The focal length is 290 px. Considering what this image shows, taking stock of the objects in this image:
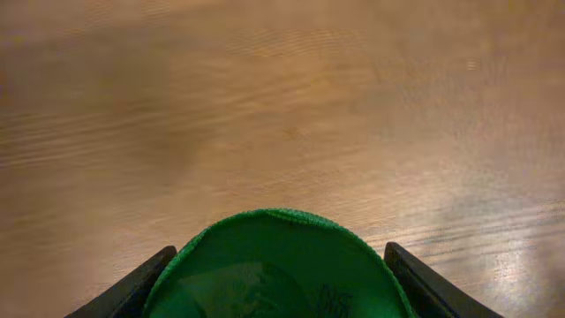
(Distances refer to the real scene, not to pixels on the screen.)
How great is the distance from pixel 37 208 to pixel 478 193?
15.95 inches

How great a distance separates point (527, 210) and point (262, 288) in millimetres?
303

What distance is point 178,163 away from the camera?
0.854 ft

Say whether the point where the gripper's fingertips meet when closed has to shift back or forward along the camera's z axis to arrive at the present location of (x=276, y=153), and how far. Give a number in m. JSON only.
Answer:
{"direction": "forward", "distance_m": 0.166}

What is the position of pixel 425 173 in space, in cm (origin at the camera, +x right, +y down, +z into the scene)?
(13.0, 1.3, 26.3)

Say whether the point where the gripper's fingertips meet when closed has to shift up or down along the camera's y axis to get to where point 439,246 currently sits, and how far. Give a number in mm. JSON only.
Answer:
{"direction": "down", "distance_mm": 47}

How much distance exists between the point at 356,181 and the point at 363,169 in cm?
1.3

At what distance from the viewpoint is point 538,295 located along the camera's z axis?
265 millimetres

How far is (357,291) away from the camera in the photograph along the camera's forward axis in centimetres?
7.1

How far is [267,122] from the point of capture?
10.27 inches

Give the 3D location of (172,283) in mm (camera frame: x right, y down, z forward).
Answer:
(-28, 31, 72)

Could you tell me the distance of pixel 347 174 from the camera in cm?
26.2

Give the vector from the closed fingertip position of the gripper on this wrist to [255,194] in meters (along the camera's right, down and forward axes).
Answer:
(-0.024, -0.002, 0.166)

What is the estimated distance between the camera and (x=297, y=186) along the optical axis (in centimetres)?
26.2

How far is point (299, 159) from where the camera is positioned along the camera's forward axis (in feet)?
0.858

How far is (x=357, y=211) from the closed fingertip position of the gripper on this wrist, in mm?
181

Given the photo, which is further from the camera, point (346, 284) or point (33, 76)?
point (33, 76)

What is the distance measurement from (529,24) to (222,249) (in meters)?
0.342

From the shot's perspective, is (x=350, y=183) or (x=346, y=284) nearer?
(x=346, y=284)

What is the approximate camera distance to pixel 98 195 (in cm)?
25.9

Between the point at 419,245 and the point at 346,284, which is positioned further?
the point at 419,245

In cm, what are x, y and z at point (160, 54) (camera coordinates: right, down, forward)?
(-11.2, -9.6, 25.9)

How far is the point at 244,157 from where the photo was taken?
0.261 meters

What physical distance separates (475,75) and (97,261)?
1.272 ft

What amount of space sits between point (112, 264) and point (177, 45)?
0.684 feet
